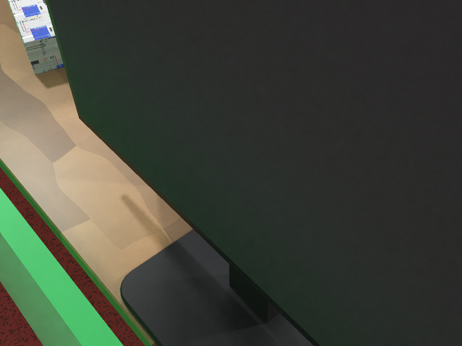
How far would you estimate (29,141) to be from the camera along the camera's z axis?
698 mm

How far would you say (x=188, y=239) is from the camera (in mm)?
574

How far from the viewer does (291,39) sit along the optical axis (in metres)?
0.26

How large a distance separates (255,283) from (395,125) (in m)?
0.25

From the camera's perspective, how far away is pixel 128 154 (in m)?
0.54

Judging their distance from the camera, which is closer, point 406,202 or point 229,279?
point 406,202

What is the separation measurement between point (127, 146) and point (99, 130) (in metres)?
0.06

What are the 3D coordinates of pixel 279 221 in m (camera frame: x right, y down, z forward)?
(0.034, 0.034, 0.364)

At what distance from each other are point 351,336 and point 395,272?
0.10m

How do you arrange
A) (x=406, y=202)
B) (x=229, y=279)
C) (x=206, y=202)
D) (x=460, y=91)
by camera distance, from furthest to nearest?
(x=229, y=279) > (x=206, y=202) > (x=406, y=202) > (x=460, y=91)

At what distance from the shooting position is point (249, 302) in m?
0.51

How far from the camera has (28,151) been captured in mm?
686

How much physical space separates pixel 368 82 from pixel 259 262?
223 mm

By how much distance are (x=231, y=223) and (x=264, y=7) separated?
20.6 centimetres

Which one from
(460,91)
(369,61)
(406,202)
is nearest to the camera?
(460,91)

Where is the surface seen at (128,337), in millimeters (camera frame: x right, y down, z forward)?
(-250, 403, 1281)

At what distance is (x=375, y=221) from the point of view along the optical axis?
0.28 metres

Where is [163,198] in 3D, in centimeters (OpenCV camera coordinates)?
(-6.8, 2.6, 52.9)

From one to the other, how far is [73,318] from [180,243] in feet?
0.74

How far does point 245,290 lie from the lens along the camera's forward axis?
0.51 metres

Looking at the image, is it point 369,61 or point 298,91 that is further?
point 298,91

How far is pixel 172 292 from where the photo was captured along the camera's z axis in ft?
1.74
